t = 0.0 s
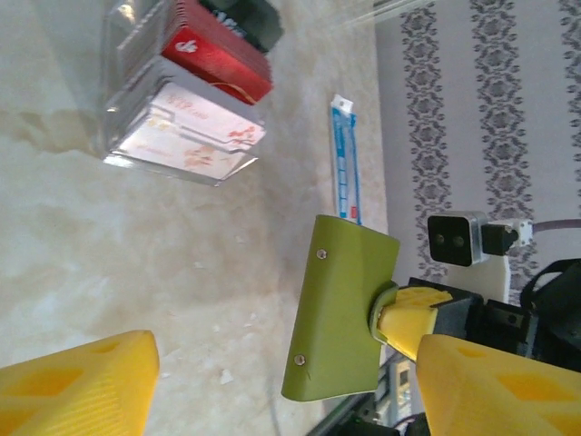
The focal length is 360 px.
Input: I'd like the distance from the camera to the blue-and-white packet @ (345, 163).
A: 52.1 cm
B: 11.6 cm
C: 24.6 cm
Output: A: 52.1 cm
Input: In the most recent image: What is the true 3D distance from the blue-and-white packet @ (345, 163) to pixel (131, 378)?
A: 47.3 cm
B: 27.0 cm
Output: A: 47.3 cm
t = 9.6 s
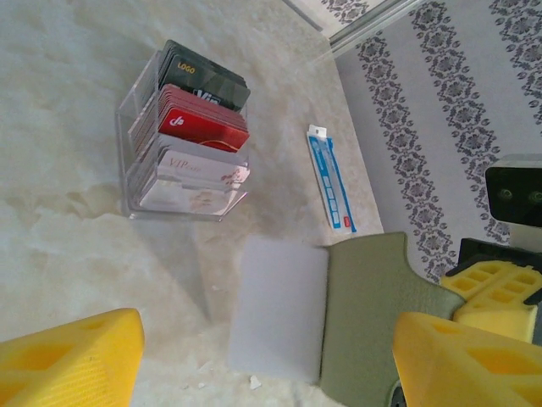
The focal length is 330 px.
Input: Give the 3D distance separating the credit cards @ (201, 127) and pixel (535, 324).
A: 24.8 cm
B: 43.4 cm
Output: A: 24.8 cm
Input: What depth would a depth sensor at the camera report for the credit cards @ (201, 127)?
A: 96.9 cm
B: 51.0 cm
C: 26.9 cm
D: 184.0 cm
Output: C: 26.9 cm
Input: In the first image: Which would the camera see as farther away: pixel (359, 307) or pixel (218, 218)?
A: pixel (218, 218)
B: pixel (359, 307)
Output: A: pixel (218, 218)
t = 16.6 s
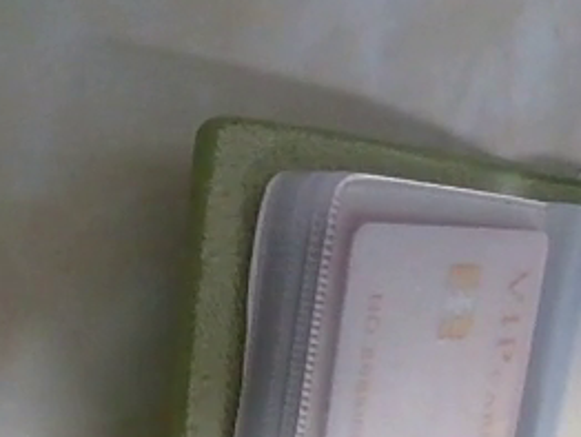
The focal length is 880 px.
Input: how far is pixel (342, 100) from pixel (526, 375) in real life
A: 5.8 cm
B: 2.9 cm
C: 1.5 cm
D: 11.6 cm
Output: A: 5.8 cm
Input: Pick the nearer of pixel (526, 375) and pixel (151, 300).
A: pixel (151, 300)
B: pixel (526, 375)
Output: A: pixel (151, 300)
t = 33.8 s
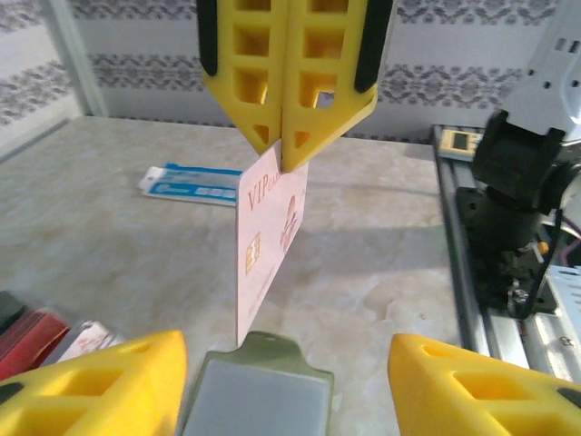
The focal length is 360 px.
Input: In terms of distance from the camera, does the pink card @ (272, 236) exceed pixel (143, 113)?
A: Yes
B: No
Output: B: No
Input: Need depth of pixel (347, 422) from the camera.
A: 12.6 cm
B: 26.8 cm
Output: B: 26.8 cm
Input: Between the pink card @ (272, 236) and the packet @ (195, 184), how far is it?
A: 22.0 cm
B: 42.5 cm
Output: B: 42.5 cm
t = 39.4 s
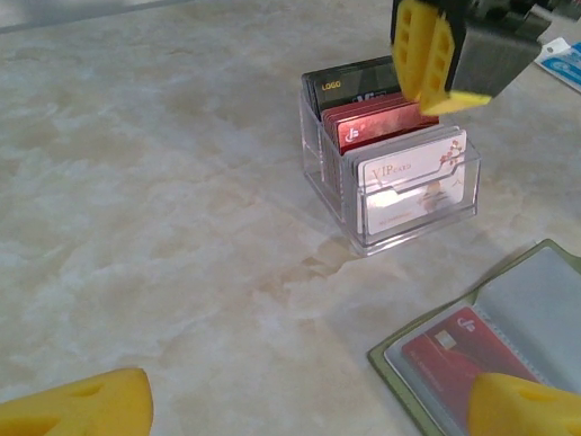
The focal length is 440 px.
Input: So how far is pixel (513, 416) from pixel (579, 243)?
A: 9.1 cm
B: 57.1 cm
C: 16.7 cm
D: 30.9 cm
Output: D: 30.9 cm
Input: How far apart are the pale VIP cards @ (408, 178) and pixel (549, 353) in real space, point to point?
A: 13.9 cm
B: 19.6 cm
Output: A: 13.9 cm
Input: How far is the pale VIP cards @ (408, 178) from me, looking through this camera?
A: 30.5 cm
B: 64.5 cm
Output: A: 30.5 cm
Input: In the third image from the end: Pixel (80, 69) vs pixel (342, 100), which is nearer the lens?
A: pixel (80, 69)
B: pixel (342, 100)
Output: A: pixel (80, 69)
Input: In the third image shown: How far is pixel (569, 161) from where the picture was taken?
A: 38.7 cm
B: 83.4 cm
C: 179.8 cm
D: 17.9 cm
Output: D: 17.9 cm
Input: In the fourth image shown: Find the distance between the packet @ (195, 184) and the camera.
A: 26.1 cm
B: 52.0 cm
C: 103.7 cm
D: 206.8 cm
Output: B: 52.0 cm
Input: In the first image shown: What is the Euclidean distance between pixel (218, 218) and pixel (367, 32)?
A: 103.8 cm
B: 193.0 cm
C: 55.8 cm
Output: C: 55.8 cm
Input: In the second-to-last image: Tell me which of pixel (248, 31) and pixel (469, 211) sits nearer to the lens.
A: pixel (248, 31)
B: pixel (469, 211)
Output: A: pixel (248, 31)
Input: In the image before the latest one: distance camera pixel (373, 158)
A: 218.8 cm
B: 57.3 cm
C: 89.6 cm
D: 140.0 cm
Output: B: 57.3 cm
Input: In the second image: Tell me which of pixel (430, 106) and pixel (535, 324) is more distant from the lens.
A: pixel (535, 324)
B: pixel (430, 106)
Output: B: pixel (430, 106)
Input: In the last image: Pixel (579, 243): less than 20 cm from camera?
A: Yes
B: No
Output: B: No
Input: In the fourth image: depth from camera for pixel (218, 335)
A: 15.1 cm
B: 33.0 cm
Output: B: 33.0 cm
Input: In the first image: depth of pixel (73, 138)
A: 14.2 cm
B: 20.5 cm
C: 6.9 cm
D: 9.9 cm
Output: B: 20.5 cm
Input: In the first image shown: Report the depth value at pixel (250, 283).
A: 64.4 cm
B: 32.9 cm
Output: B: 32.9 cm
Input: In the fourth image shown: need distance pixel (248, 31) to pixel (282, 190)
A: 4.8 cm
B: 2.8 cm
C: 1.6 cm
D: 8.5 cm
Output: A: 4.8 cm
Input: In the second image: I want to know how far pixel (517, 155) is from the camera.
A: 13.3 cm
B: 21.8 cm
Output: B: 21.8 cm
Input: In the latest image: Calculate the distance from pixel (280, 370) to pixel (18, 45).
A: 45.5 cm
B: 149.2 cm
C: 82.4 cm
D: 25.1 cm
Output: A: 45.5 cm
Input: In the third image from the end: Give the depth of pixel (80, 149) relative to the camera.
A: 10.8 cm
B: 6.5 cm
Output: A: 10.8 cm
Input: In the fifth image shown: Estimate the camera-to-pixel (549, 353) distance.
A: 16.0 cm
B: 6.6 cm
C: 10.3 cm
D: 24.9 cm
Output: D: 24.9 cm
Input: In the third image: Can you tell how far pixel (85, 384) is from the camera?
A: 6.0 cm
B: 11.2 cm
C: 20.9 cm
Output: B: 11.2 cm
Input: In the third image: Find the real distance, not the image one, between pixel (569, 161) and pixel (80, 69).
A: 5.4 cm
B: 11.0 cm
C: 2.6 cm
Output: B: 11.0 cm
